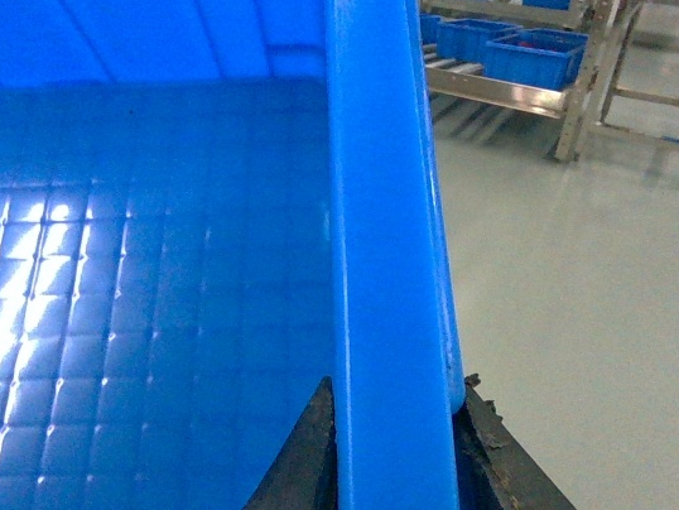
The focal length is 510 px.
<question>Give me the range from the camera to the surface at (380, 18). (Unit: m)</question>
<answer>0.093</answer>
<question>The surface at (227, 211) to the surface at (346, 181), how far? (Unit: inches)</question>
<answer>7.4</answer>
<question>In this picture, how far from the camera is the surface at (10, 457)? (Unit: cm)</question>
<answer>21.9</answer>
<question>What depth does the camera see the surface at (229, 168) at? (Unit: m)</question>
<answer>0.270</answer>
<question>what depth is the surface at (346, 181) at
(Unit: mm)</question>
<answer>82</answer>
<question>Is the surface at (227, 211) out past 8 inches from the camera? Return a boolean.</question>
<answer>true</answer>
